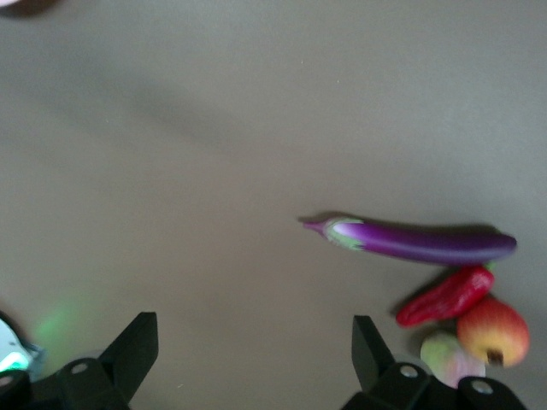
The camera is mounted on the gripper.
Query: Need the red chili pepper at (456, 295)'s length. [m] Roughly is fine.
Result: I'd say 0.13 m.
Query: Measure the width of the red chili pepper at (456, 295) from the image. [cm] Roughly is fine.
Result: 4 cm or so.
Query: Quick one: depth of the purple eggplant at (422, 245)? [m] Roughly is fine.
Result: About 0.38 m from the camera.
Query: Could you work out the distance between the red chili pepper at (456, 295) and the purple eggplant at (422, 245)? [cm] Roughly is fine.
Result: The distance is about 9 cm.
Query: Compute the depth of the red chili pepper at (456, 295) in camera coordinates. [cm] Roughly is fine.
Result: That's 41 cm.
